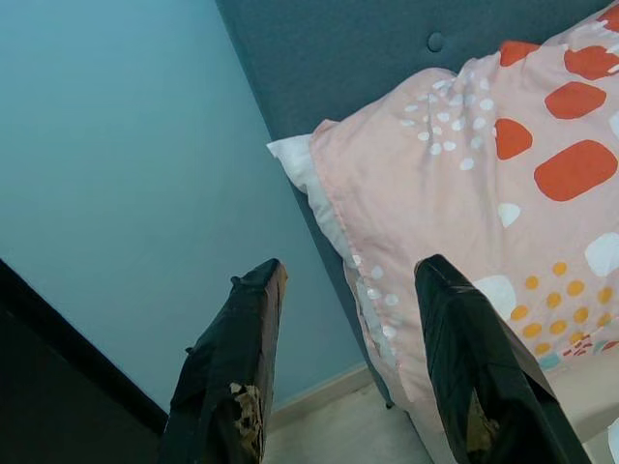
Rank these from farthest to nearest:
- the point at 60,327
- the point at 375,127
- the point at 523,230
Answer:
the point at 60,327, the point at 375,127, the point at 523,230

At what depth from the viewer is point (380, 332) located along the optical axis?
43.1 cm

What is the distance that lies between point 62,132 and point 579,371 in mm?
686

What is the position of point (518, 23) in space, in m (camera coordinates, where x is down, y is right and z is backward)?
(-0.271, 0.284, -0.528)

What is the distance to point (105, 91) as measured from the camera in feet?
1.67

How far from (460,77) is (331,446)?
841mm

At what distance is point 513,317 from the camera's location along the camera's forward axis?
0.38 m

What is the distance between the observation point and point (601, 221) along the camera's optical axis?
1.236 feet

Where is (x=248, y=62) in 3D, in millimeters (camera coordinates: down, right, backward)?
(-193, -74, -467)

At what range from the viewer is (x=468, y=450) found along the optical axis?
0.07 metres

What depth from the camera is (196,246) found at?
2.166 ft

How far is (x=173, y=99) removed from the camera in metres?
0.54

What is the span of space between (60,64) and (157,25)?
128 millimetres

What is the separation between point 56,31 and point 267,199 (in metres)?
0.35

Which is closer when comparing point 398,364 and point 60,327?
point 398,364

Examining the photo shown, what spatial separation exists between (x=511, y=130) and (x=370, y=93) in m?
0.18

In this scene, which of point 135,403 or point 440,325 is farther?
point 135,403

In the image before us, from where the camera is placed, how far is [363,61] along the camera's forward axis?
0.49m

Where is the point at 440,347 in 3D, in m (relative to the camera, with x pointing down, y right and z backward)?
(0.027, 0.028, -0.083)

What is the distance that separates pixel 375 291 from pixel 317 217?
0.375ft

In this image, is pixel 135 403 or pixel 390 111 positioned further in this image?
pixel 135 403

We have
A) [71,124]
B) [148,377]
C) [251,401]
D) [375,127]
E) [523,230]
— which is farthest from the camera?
[148,377]

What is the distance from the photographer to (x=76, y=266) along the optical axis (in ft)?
2.04
